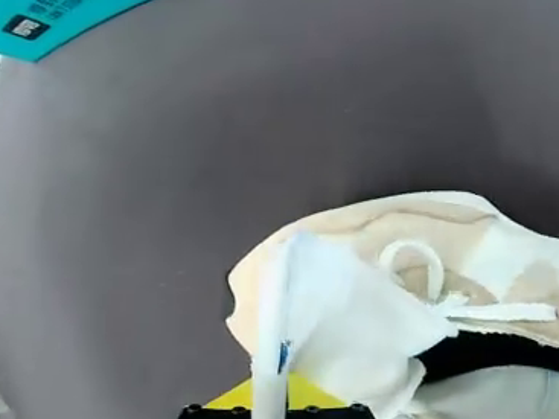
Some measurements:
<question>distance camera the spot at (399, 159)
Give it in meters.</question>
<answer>0.178 meters</answer>
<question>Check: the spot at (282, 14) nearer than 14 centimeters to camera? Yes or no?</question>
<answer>no</answer>
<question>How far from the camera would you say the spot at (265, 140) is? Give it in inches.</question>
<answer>8.2 inches</answer>
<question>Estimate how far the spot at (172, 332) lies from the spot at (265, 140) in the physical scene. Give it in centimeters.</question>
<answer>16.0 centimeters</answer>
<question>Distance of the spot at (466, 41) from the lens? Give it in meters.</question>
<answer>0.164 meters</answer>
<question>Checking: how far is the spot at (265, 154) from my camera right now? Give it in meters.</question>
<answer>0.207 meters</answer>
